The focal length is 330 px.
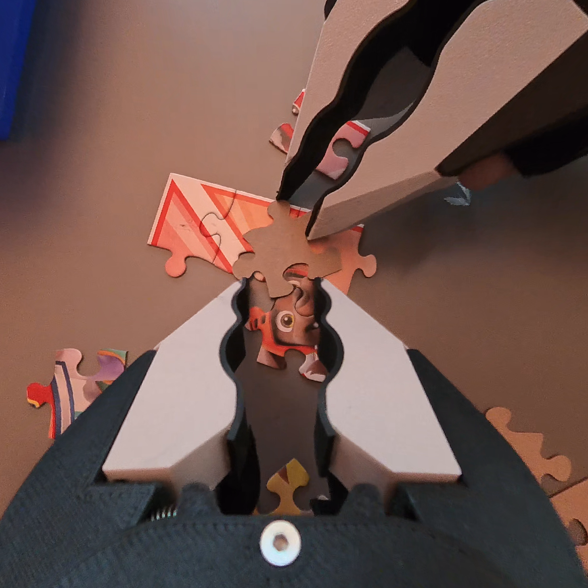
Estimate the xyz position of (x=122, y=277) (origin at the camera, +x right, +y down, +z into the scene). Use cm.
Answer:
(-8.2, -0.7, 15.3)

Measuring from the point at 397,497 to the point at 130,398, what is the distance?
0.205 feet

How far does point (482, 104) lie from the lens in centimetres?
9.3

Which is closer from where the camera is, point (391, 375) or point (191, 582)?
point (191, 582)

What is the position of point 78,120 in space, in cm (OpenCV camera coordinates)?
(-10.8, -8.5, 16.6)

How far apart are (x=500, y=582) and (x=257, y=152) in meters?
0.173

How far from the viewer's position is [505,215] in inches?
6.62

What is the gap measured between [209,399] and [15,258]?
142 millimetres

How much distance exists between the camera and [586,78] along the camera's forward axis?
7.9 cm

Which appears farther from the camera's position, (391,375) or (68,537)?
(391,375)

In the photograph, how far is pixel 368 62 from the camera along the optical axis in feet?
0.388

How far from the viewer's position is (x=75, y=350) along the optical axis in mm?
146

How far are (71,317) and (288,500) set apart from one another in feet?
0.428

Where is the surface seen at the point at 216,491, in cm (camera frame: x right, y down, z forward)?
(-3.5, 8.8, 13.6)

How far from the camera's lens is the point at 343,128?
0.171 m

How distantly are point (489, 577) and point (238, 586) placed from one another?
0.115 feet

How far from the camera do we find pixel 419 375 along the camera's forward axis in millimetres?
85

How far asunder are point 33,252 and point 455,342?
205mm

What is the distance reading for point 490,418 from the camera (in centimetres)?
14.9

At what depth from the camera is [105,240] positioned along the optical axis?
0.156m
